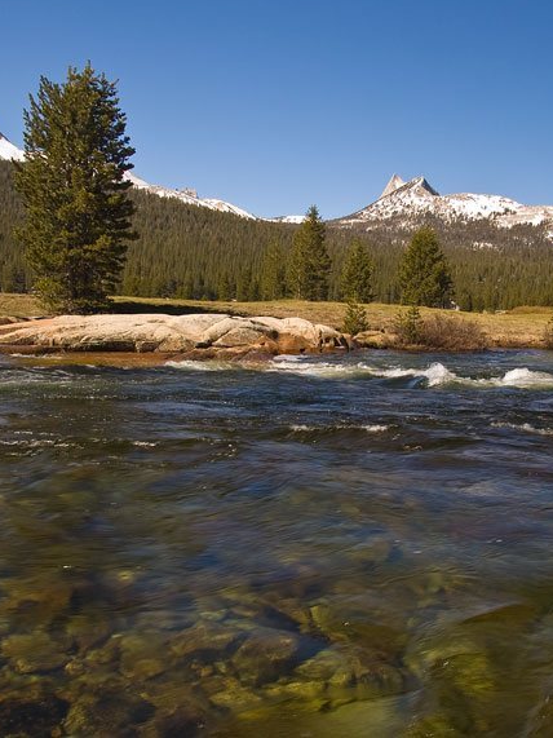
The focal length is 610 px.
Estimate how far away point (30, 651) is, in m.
3.395
